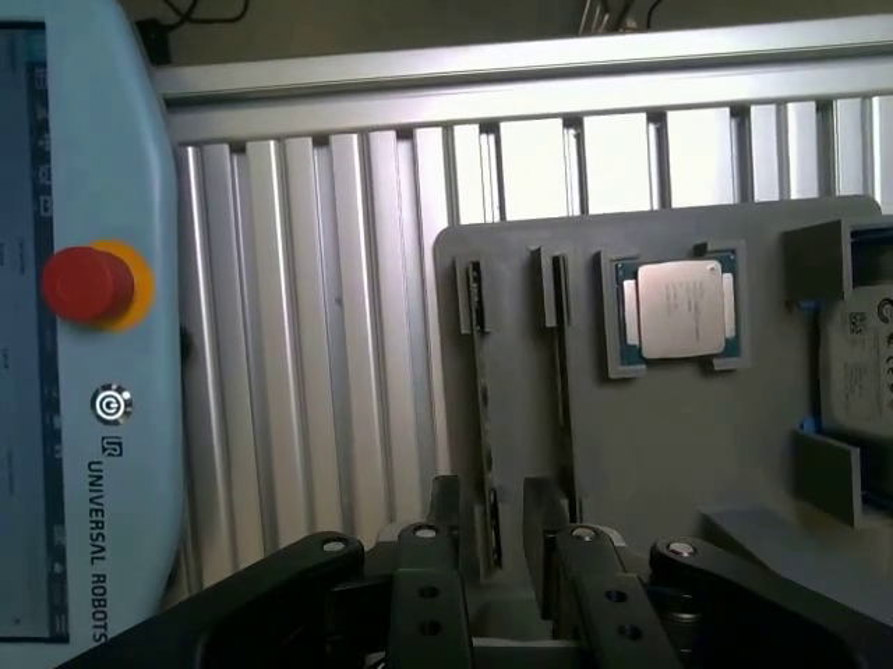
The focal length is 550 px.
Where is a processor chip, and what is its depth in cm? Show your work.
Pixel: (684, 312)
Opposite edges: (678, 261), (685, 357)
Size in pixels = sqrt((685 - 678)^2 + (357 - 261)^2) = 96 px
True size ≈ 4.3 cm
Distance = focal length * true size / size in pixels = 550 * 4.3 / 96 = 24.6 cm
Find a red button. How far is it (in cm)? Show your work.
Pixel: (88, 282)
Opposite edges: (87, 247), (87, 322)
Size in pixels = 322 - 247 = 75 px
True size ≈ 2.8 cm
Distance = focal length * true size / size in pixels = 550 * 2.8 / 75 = 20.5 cm
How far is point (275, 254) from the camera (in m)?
0.267
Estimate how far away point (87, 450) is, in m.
0.229
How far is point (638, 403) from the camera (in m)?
0.257
